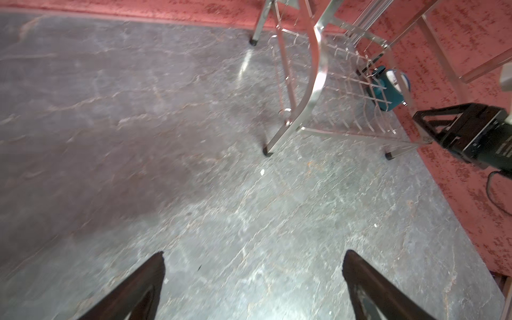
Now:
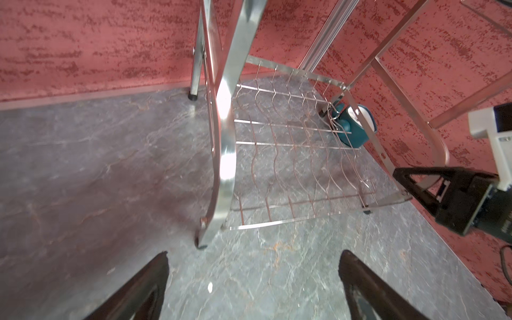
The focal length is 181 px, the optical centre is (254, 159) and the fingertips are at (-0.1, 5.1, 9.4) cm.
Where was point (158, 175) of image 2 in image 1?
[230, 91]
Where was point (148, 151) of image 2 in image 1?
[223, 72]
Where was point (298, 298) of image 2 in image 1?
[321, 200]
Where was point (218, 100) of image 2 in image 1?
[315, 27]
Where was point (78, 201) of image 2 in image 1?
[181, 93]
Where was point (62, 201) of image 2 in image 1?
[172, 91]
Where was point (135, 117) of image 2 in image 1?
[214, 45]
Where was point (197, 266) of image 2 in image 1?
[255, 157]
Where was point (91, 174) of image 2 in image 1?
[187, 78]
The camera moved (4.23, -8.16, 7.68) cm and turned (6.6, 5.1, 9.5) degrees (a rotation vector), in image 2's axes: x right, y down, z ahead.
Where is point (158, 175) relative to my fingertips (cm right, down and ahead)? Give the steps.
In image 1: (230, 91)
Lens distortion: small, but non-square pixels can throw off triangulation
Depth ≈ 23.5 cm
Right of the camera = (x - centre x) × depth / focal length = (158 - 254) × 23.5 / 181 = -12.5 cm
Down from the camera = (y - centre y) × depth / focal length = (175 - 159) × 23.5 / 181 = 2.1 cm
Offset = (right, down, depth) - fingertips = (-12.5, 2.1, 23.5) - (-0.1, 5.1, 9.4) = (-12.4, -3.0, 14.1) cm
Would closing now pinch that exact spot? no
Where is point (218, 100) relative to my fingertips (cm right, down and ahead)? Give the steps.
In image 1: (315, 27)
Lens distortion: small, but non-square pixels can throw off triangulation
Depth ≈ 12.5 cm
Right of the camera ≈ -2.5 cm
Down from the camera ≈ -3.8 cm
Offset = (right, down, depth) - fingertips = (-2.5, -3.8, 12.5) - (-0.1, 5.1, 9.4) = (-2.4, -8.9, 3.1) cm
Would closing now pinch that exact spot? no
